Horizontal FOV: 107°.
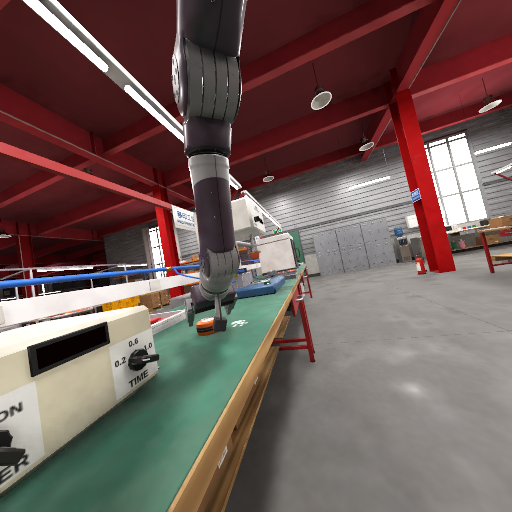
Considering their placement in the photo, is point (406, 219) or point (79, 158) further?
point (406, 219)

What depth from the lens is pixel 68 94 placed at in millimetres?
3719

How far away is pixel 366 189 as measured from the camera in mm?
7779

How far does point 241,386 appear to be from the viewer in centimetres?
27.5

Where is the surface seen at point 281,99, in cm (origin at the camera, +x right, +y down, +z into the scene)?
(65.0, -399.2, 480.5)

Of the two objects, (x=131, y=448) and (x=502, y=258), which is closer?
(x=131, y=448)

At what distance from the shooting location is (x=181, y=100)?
0.26 m

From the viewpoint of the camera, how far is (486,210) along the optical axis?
22.105ft

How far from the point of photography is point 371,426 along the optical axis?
1.01 m

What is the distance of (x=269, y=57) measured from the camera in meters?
3.68

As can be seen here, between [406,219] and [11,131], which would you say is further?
[406,219]

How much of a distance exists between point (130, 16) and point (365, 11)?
150.28 inches

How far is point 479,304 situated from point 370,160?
7.39 m

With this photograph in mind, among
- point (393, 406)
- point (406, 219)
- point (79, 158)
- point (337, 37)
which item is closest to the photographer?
point (393, 406)

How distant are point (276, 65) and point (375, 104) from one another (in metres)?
3.12

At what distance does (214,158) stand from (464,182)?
414.73 inches

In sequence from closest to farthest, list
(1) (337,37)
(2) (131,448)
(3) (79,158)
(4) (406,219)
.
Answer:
1. (2) (131,448)
2. (1) (337,37)
3. (3) (79,158)
4. (4) (406,219)

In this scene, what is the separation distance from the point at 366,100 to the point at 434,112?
366.2cm

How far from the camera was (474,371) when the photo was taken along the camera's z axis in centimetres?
124.3

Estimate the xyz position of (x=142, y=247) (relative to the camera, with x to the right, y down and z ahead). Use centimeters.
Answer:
(-665.6, -49.8, 1104.5)

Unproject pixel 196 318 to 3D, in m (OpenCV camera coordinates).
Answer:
(-0.240, 0.252, 0.761)

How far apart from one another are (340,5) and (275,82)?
1.52 m

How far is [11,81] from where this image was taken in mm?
3332
